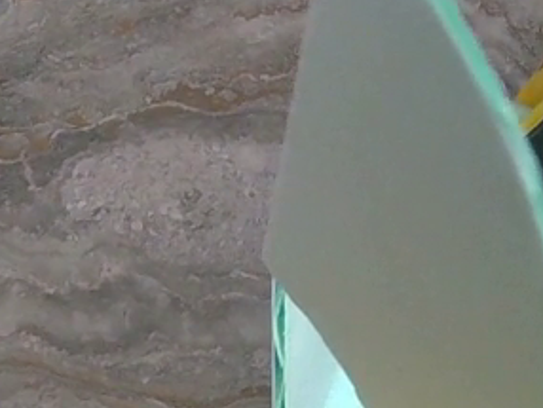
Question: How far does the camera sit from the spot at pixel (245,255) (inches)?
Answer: 9.4

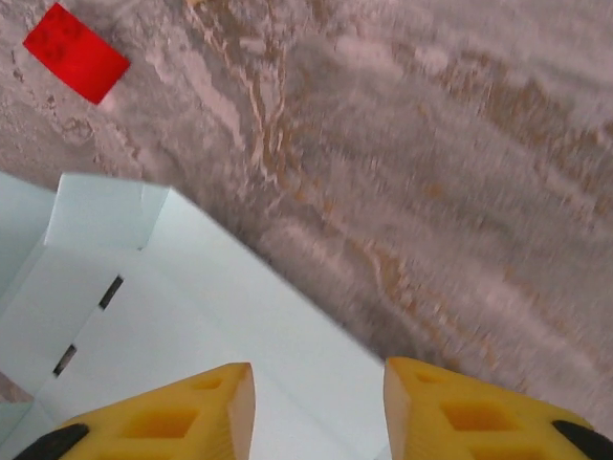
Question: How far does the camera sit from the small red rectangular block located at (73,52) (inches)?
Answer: 8.9

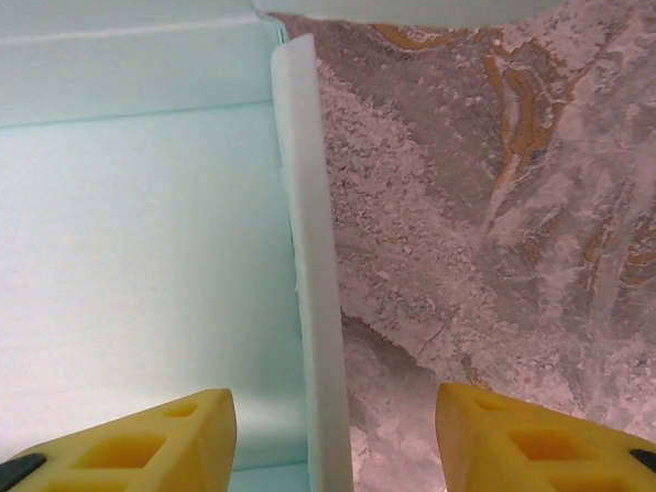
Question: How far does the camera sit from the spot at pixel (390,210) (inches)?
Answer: 4.5

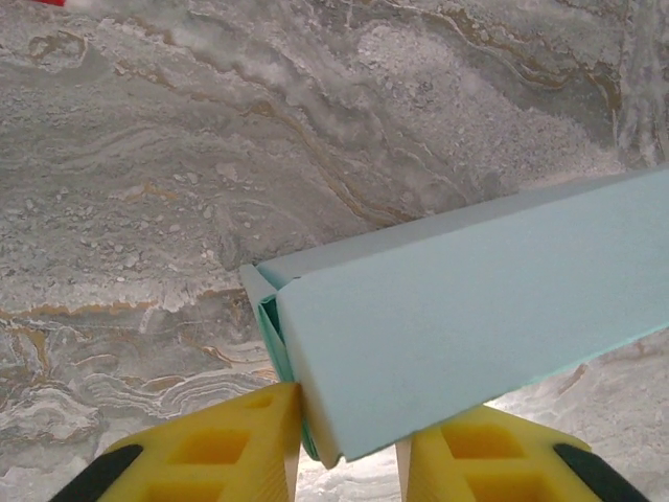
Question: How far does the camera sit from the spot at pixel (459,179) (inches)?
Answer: 8.6

